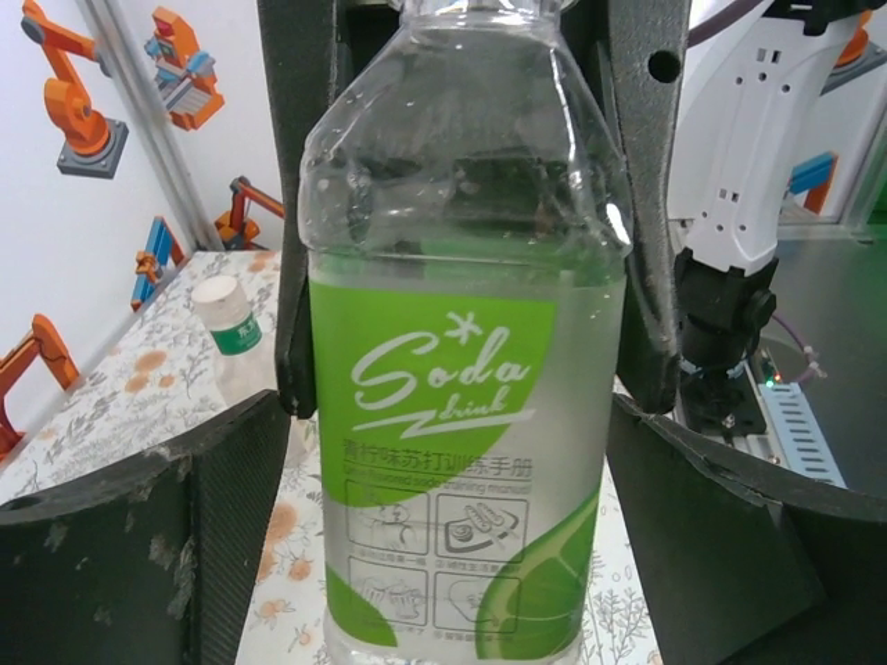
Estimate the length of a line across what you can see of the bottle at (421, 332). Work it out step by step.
Real size ≈ 5.0 cm
Edges: (313, 332), (618, 332)
Size in the image = 618 - 313 = 305 px
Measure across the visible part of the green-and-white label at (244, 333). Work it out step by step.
Real size ≈ 3.8 cm
Edges: (217, 346), (260, 327)
Size in the image = √((260 - 217)² + (346 - 327)²) = 47 px
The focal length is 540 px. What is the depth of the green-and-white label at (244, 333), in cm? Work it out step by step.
Distance from the camera = focal length · real size / size in the image = 540 · 3.8 / 47 = 43.7 cm
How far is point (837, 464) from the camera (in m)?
0.484
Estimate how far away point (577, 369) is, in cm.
8.4
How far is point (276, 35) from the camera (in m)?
0.127
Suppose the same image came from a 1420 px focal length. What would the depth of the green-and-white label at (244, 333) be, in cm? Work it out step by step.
Distance from the camera = focal length · real size / size in the image = 1420 · 3.8 / 47 = 114.8 cm
